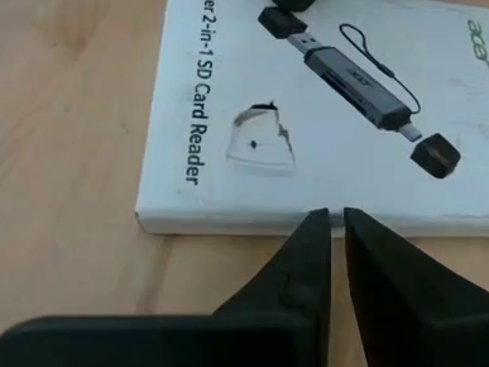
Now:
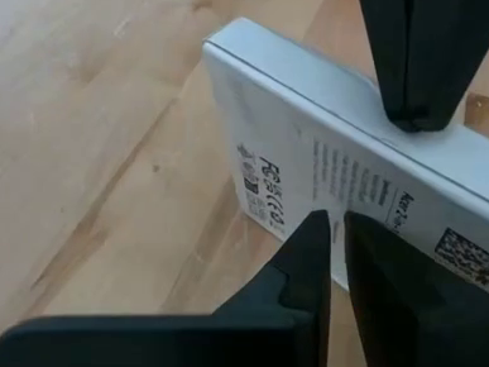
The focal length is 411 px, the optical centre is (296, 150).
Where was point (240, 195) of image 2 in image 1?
hidden
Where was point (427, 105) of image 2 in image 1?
moved
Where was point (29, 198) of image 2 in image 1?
[40, 281]
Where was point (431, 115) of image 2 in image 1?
moved
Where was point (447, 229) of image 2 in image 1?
moved
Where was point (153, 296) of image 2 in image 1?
out of view
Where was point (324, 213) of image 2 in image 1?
on the gripper
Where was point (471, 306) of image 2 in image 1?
on the gripper
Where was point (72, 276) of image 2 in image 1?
out of view
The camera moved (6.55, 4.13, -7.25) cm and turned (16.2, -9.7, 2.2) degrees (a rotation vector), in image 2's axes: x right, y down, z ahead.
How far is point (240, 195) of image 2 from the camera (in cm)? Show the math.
Match in image 1: hidden, so can't triangulate
Estimated depth ≈ 15.3 cm
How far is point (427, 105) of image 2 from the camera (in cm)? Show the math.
Match in image 1: it moved, so can't triangulate
Estimated depth ≈ 8.2 cm
